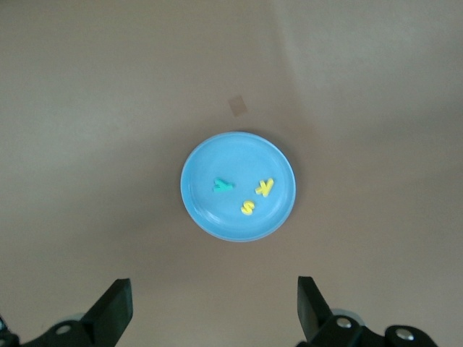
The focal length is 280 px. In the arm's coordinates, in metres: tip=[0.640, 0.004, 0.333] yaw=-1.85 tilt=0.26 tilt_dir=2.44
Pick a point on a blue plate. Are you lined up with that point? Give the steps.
Blue plate: at (234, 164)
Spot straight below the gripper: (248, 151)
Gap right in the picture ≈ -0.025 m
Gap up in the picture ≈ -0.024 m
Picture right, in the arm's axes = (cos(yaw), sin(yaw)) = (cos(-1.85), sin(-1.85)) = (-0.276, -0.961)
Picture up, in the arm's axes = (-sin(yaw), cos(yaw)) = (0.961, -0.276)
Move = gap right × picture right + gap up × picture up = -0.025 × (-0.276, -0.961) + (-0.024) × (0.961, -0.276) = (-0.016, 0.031) m
New position = tip + move = (0.640, 0.004) + (-0.016, 0.031) = (0.624, 0.035) m
Distance to move = √((-0.016)² + 0.031²) = 0.035 m
Lined up (within 0.02 m)? 0.035 ≥ 0.02, so no
